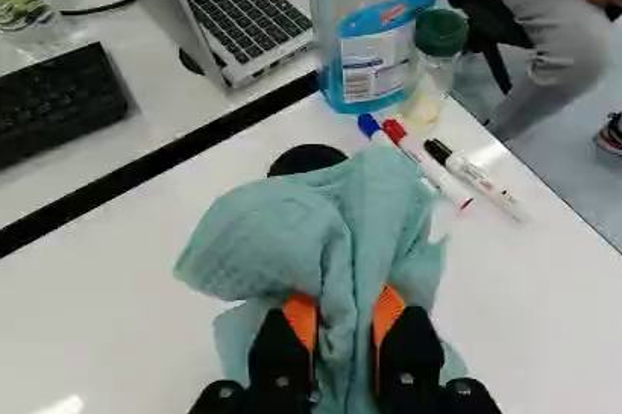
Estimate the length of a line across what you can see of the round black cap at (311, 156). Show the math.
Physical span ≈ 7.2 cm
Opposite edges: (273, 162), (342, 152)
Span in the image = √((342 - 273)² + (162 - 152)²) = 70 px
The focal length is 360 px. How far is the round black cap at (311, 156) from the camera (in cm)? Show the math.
Depth = focal length × physical span / span in the image = 360 × 7.2 / 70 = 37.0 cm
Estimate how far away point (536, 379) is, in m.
0.29
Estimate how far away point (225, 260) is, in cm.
13.2
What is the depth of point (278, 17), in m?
0.43
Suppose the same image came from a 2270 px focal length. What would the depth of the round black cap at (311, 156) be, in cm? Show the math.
Depth = focal length × physical span / span in the image = 2270 × 7.2 / 70 = 233.5 cm
